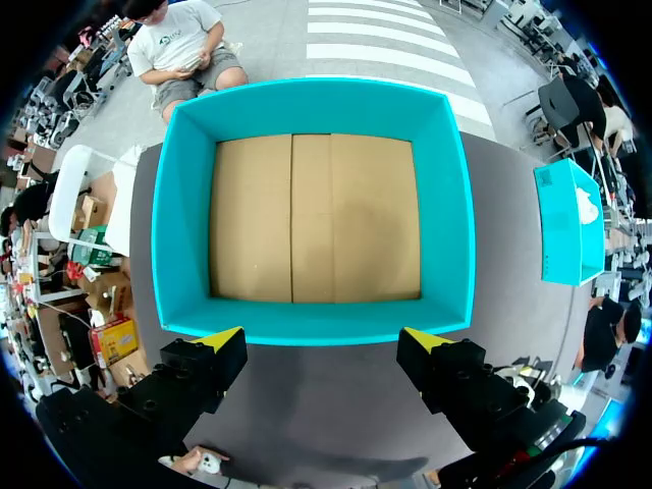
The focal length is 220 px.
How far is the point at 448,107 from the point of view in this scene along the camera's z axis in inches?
7.83

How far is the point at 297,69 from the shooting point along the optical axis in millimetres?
1077

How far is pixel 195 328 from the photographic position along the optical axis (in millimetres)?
202

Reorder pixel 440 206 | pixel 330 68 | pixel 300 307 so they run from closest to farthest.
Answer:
pixel 440 206
pixel 300 307
pixel 330 68

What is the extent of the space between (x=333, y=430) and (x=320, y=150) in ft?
1.811

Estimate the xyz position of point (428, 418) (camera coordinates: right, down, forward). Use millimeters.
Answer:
(243, 393, 342)

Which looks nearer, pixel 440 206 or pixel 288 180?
pixel 440 206

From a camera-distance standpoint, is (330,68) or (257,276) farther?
(330,68)

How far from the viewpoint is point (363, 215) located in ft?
1.092

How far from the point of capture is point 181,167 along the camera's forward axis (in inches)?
9.45

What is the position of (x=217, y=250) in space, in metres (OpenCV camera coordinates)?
(-0.179, 0.001, 0.332)

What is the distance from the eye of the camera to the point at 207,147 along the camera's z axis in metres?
0.300

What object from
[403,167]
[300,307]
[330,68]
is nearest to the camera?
[300,307]

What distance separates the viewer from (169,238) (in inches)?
8.90

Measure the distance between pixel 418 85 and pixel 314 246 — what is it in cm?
154.2

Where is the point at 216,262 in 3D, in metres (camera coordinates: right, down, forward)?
(-0.181, 0.021, 0.332)

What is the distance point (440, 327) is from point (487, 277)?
0.819 ft

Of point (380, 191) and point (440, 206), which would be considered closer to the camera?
point (440, 206)

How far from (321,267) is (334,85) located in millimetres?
261

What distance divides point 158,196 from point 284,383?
366 millimetres

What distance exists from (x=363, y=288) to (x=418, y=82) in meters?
1.596

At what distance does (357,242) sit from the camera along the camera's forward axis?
0.333 meters

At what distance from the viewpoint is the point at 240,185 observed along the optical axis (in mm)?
330
